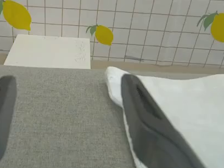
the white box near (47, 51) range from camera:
0.724 metres.
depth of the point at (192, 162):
0.091 metres.
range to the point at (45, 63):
0.677 metres.
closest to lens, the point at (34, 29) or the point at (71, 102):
The point at (71, 102).
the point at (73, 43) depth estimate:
0.778 metres.
